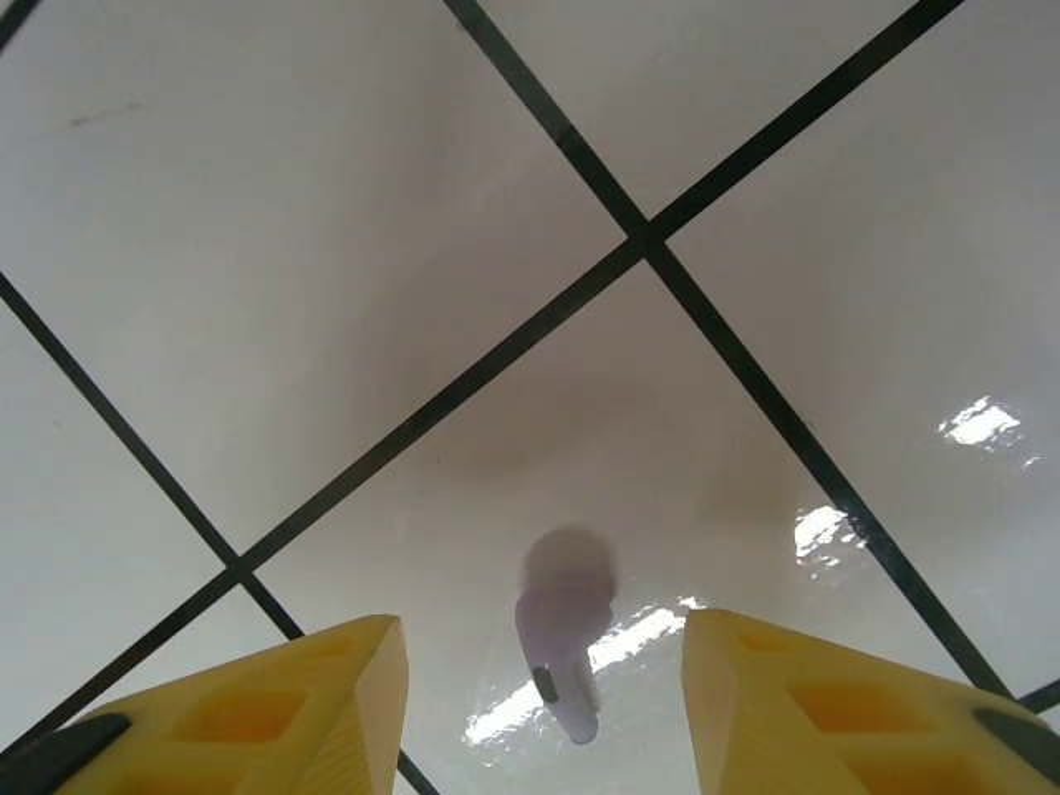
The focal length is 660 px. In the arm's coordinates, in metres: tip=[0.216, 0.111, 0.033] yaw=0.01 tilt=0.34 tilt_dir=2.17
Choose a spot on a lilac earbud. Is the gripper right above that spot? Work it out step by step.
Lilac earbud: pixel (565, 613)
Where the gripper would land: (569, 571)
Gap right in the picture ~ 0.000 m
Gap up in the picture ~ -0.006 m
Picture right, in the arm's axes = (cos(yaw), sin(yaw)) = (cos(0.01), sin(0.01)) = (1.000, 0.010)
Picture up, in the arm's axes = (-sin(yaw), cos(yaw)) = (-0.010, 1.000)
Move = gap right * picture right + gap up * picture up = 0.000 * (1.000, 0.010) + (-0.006) * (-0.010, 1.000) = (0.000, -0.006) m
New position = tip + move = (0.216, 0.111) + (0.000, -0.006) = (0.216, 0.105) m
Length of the move = sqrt(0.000**2 + (-0.006)**2) = 0.006 m
Lined up (within 0.02 m)? 0.006 < 0.02, so yes
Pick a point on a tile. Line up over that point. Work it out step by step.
Tile: pixel (878, 264)
Where the gripper would land: (569, 571)
Gap right in the picture ~ 0.049 m
Gap up in the picture ~ 0.053 m
Picture right, in the arm's axes = (cos(yaw), sin(yaw)) = (cos(0.01), sin(0.01)) = (1.000, 0.010)
Picture up, in the arm's axes = (-sin(yaw), cos(yaw)) = (-0.010, 1.000)
Move = gap right * picture right + gap up * picture up = 0.049 * (1.000, 0.010) + 0.053 * (-0.010, 1.000) = (0.048, 0.053) m
New position = tip + move = (0.216, 0.111) + (0.048, 0.053) = (0.264, 0.164) m
Length of the move = sqrt(0.048**2 + 0.053**2) = 0.072 m
Lined up before moving (within 0.02 m)? 0.072 >= 0.02, so no
